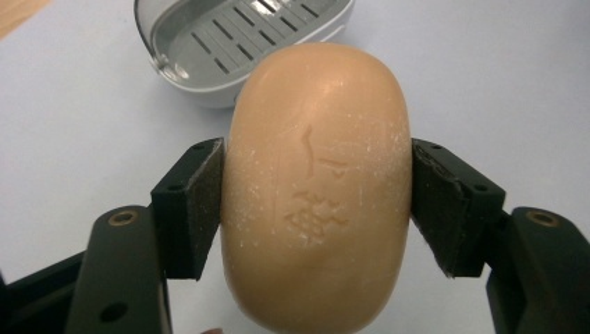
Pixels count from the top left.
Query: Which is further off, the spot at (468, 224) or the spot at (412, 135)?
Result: the spot at (412, 135)
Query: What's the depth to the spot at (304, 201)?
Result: 8 cm
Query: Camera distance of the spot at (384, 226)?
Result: 8 cm
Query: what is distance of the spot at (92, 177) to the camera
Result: 20 cm
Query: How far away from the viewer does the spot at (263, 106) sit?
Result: 9 cm
